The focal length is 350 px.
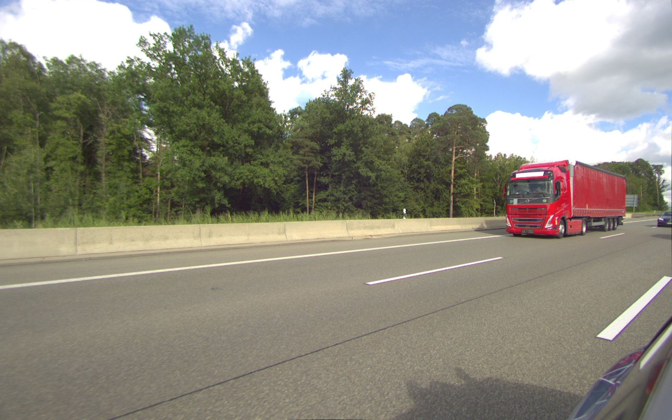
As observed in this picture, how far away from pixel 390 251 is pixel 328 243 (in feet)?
10.0

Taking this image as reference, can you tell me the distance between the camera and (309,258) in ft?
32.0

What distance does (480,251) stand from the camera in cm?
1160

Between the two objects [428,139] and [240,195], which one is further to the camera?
[428,139]

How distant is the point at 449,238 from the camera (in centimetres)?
1669

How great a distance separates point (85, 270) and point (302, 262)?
4913 millimetres

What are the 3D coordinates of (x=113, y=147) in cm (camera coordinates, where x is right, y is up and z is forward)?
(-2489, 646, 3965)

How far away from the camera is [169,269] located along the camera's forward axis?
26.3 feet

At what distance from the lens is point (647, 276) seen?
7585 millimetres

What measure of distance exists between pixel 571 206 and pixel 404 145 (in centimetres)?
5169

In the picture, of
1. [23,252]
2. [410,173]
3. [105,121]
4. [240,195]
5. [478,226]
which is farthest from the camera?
[410,173]

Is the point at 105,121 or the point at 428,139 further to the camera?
the point at 428,139

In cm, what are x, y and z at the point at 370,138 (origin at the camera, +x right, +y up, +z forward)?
(505, 842, 4517)

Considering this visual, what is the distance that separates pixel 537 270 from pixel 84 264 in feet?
36.0

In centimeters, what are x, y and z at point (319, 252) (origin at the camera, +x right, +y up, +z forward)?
(-39, -143, 1120)

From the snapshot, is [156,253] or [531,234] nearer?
[156,253]

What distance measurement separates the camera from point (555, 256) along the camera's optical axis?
10.6m

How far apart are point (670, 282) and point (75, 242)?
14366 mm

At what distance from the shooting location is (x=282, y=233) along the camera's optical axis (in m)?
14.3

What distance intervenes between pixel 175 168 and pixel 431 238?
17744mm

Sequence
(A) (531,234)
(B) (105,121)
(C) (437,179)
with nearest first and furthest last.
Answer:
(A) (531,234) < (B) (105,121) < (C) (437,179)

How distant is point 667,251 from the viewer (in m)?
12.3

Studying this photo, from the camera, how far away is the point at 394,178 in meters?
53.2
